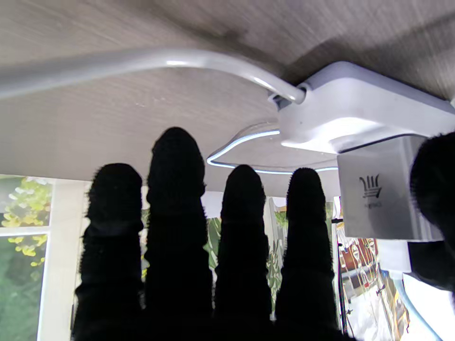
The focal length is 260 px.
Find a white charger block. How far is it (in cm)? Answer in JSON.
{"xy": [360, 108], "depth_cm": 10.9}
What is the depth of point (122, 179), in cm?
8.0
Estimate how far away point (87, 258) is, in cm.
8.1
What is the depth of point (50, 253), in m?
0.39
